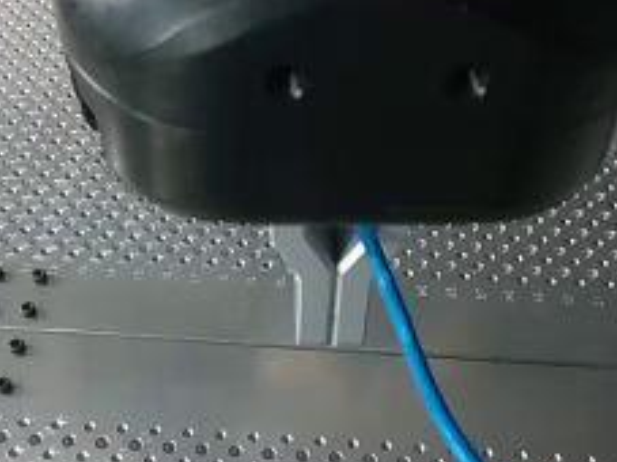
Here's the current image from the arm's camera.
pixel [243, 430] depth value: 0.493 m
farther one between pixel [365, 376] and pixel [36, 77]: Pixel [36, 77]
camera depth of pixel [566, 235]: 0.624 m
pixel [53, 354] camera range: 0.524 m
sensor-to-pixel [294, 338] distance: 0.542 m
